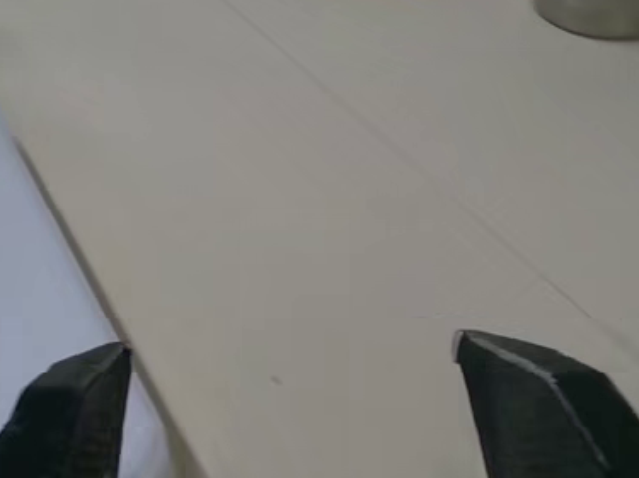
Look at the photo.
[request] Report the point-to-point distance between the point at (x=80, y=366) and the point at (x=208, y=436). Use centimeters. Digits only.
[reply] 11.6
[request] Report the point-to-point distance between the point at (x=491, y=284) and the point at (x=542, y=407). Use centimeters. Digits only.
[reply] 16.9
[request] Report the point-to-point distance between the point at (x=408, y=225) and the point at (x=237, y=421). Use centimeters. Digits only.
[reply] 10.7
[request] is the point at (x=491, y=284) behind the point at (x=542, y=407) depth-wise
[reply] yes
